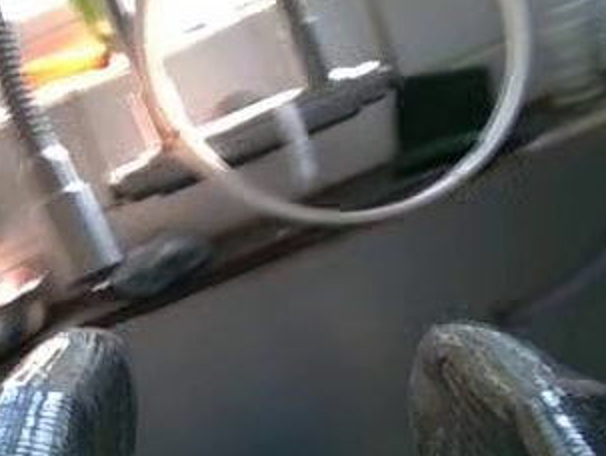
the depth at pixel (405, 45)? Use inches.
About 21.6 inches from the camera.
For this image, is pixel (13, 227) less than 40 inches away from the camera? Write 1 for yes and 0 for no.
1
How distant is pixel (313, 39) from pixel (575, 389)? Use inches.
Straight line: 17.1 inches.
